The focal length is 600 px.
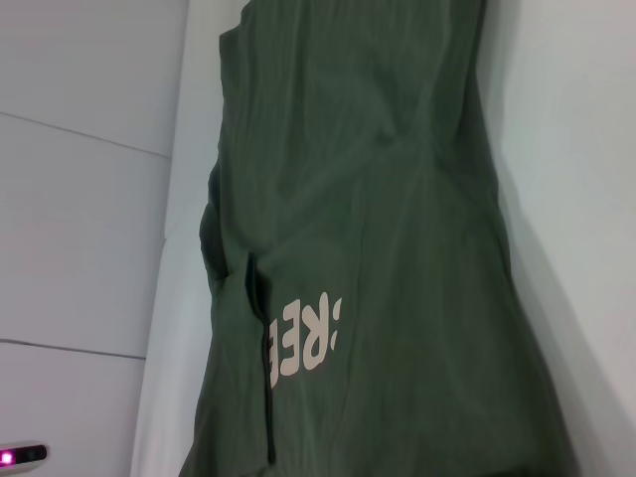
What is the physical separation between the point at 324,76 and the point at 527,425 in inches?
13.34

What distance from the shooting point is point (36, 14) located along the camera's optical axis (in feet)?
3.862

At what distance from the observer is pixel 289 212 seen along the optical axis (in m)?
0.510

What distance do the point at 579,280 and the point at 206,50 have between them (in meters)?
0.936

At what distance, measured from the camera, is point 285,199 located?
0.528 m

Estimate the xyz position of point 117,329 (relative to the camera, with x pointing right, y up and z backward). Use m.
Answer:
(-0.353, -0.150, -1.040)

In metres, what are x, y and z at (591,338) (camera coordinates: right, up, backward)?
(0.106, -0.038, -0.241)

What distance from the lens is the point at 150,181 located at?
46.22 inches

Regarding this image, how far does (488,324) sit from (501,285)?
1.9cm

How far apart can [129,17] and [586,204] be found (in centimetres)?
124.5

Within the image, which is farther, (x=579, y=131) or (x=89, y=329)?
(x=89, y=329)

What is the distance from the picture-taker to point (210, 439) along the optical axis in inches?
22.19

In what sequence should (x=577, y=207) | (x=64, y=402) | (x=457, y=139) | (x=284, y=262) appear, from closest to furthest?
(x=577, y=207), (x=457, y=139), (x=284, y=262), (x=64, y=402)

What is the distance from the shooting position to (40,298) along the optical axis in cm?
99.8

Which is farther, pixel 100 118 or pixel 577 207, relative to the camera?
pixel 100 118

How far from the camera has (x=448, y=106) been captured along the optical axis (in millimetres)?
333

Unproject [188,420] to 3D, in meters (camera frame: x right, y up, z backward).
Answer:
(-0.155, -0.205, -0.695)

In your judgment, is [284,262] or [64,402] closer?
[284,262]

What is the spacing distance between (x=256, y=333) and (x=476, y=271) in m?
0.264

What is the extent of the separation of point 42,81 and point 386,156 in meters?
0.978

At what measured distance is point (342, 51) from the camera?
479 mm

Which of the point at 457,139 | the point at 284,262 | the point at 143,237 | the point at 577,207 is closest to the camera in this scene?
the point at 577,207

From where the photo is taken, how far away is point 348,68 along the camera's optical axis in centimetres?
46.1
